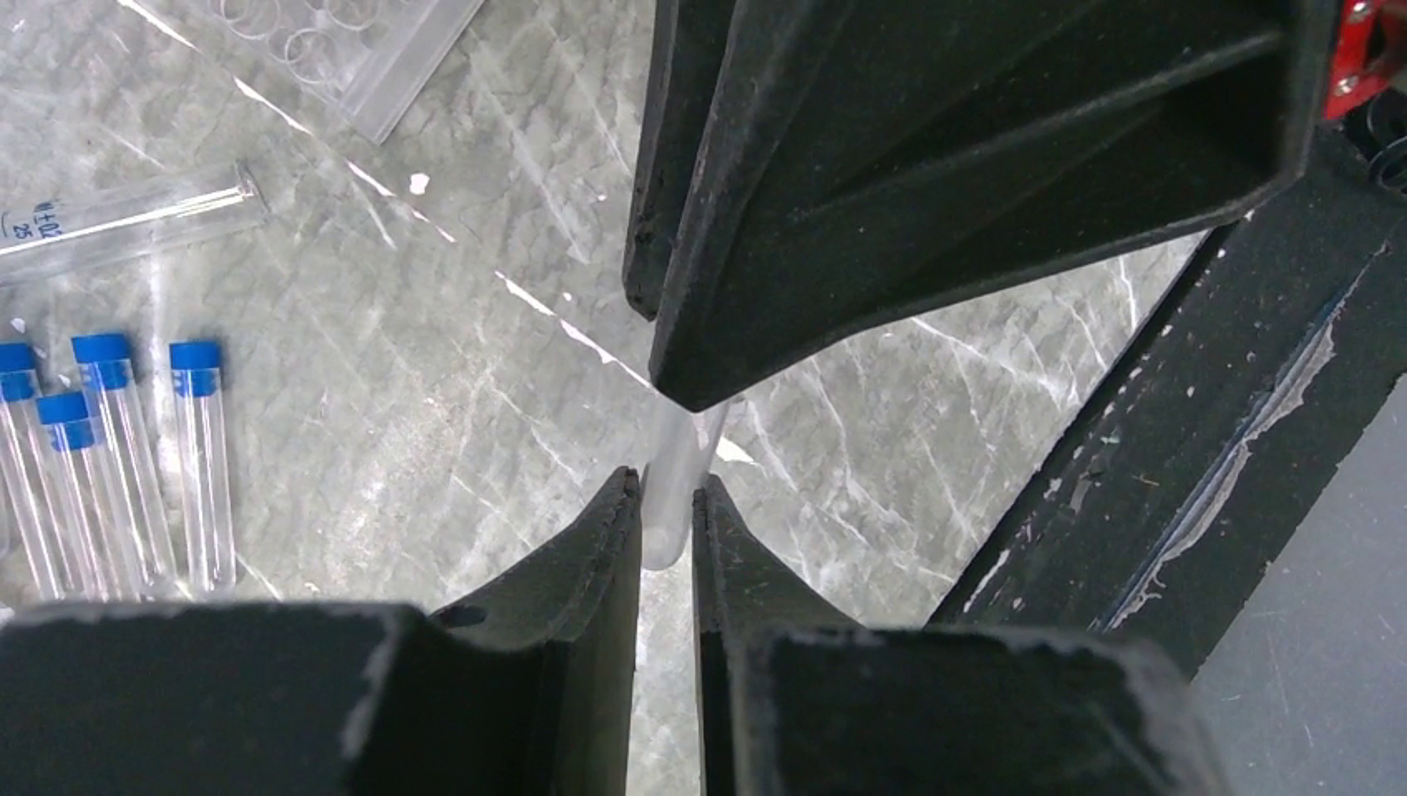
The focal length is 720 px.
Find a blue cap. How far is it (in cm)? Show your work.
Position in the image: (60, 407)
Edge pixels: (58, 393), (73, 449)
Size in pixels = √((73 - 58)² + (449 - 393)²) = 58 px
Actual size ≈ 1.8 cm
Depth = focal length × actual size / size in pixels = 720 × 1.8 / 58 = 22.3 cm
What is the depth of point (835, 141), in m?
0.075
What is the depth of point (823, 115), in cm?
7.2
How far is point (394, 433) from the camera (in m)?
0.245
